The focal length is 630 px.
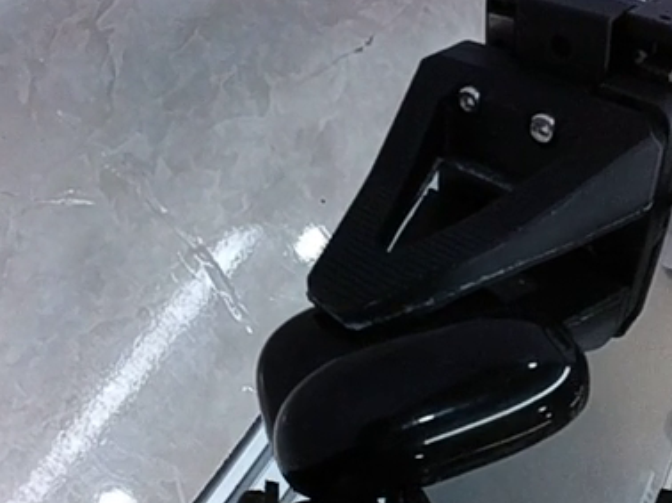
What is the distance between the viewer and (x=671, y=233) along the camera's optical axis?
0.158 metres

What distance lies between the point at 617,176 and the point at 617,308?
4.6cm

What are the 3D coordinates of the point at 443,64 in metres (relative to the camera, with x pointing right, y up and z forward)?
(0.026, 0.045, 0.147)

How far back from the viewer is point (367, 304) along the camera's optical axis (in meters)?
0.111

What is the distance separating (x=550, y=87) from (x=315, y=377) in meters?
0.086

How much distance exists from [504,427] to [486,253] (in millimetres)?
37

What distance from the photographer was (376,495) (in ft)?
0.292

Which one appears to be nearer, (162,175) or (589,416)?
(162,175)

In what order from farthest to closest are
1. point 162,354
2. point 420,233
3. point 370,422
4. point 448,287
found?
point 162,354 → point 420,233 → point 448,287 → point 370,422

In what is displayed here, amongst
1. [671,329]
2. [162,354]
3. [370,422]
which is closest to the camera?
[370,422]

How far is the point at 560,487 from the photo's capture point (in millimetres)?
508

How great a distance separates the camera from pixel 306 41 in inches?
14.35

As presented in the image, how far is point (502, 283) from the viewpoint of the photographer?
0.404ft

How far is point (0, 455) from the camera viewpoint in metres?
0.251

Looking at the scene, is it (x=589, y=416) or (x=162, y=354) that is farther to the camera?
(x=589, y=416)

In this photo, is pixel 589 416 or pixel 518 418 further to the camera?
pixel 589 416

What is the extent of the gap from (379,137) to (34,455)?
0.899 ft

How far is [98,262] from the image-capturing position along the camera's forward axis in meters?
0.285

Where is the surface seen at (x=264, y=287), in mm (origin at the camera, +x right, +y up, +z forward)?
(-39, -19, 341)

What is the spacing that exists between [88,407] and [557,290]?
226 millimetres

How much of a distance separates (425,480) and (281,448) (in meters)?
0.022

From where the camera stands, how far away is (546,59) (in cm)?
14.0

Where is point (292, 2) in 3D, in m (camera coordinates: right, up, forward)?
(-0.026, 0.150, 0.359)
